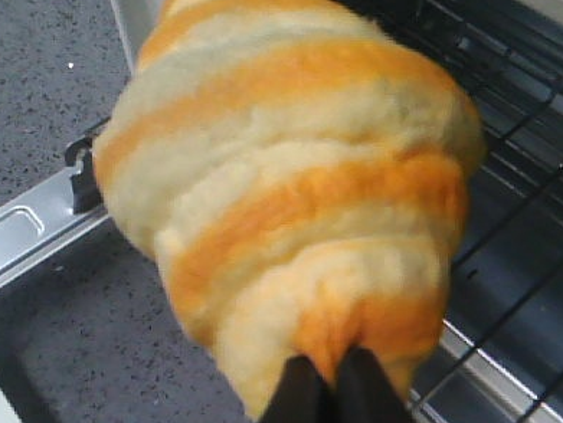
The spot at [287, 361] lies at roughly 111 millimetres from the camera.
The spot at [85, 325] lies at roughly 317 millimetres from the camera.
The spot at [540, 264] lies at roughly 283 millimetres from the camera.
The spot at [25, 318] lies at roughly 308 millimetres from the camera.
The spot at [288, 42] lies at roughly 124 millimetres from the camera.
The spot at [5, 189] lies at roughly 365 millimetres from the camera.
